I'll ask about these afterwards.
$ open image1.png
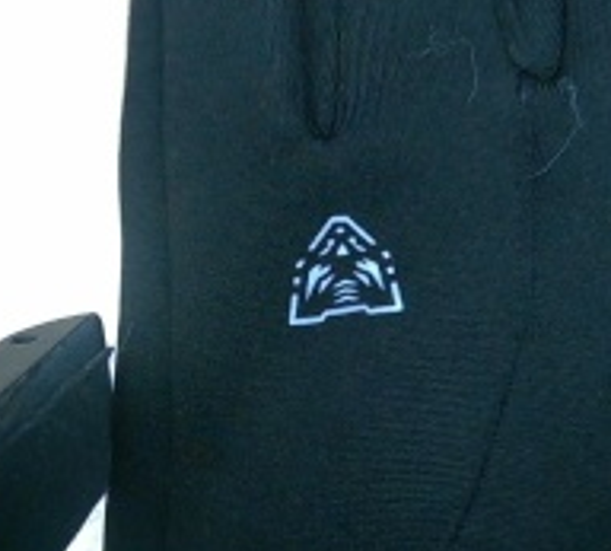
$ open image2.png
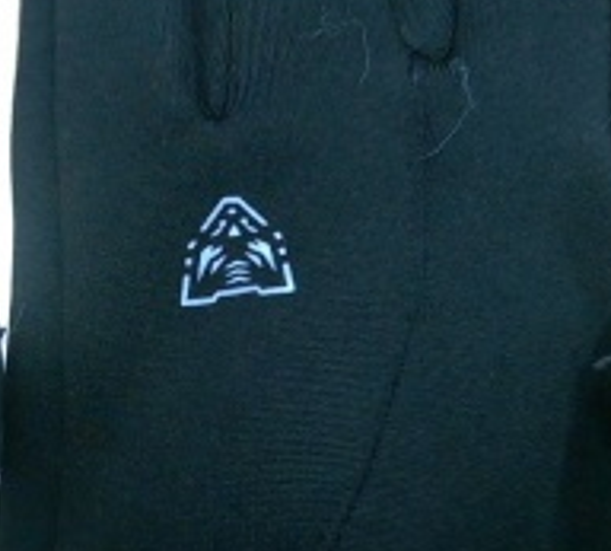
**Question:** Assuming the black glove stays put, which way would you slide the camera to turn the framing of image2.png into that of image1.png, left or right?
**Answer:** left

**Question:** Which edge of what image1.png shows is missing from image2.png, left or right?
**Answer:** left

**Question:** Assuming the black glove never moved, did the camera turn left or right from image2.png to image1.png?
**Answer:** left

